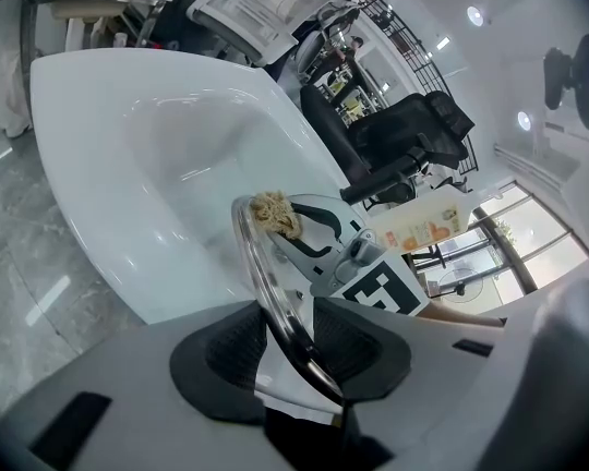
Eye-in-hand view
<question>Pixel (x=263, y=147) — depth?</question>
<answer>261 mm.</answer>
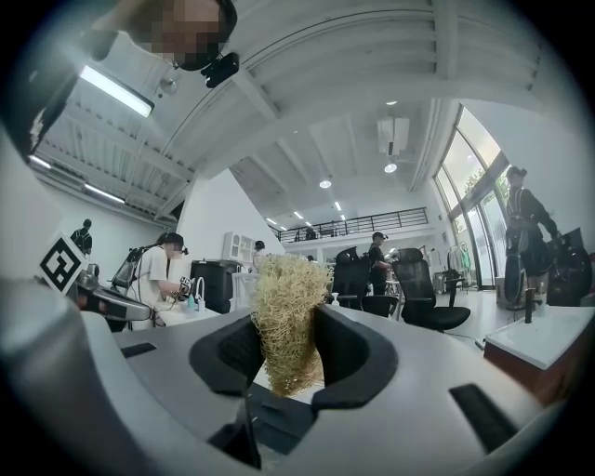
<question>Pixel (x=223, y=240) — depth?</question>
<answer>3092 mm.</answer>
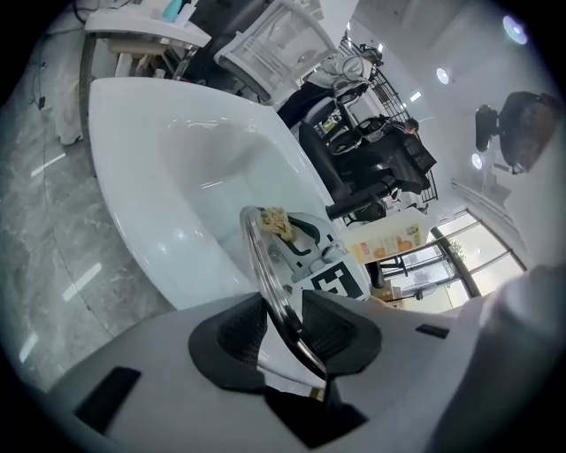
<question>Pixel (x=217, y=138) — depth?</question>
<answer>182 mm.</answer>
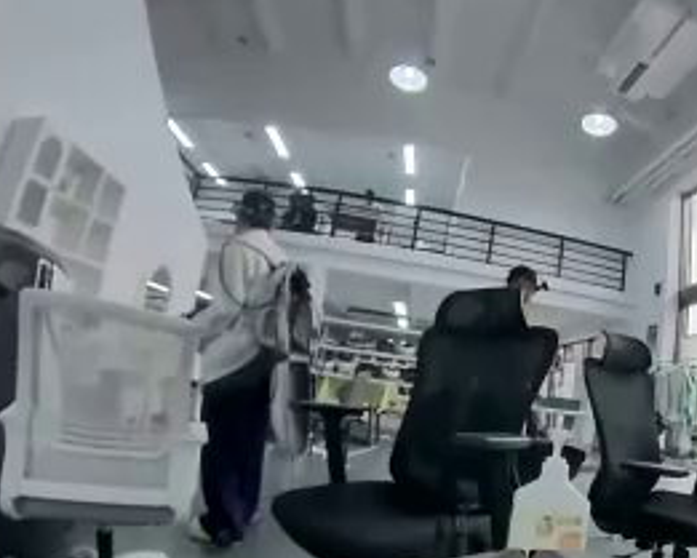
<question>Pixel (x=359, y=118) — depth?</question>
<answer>6241 mm.</answer>
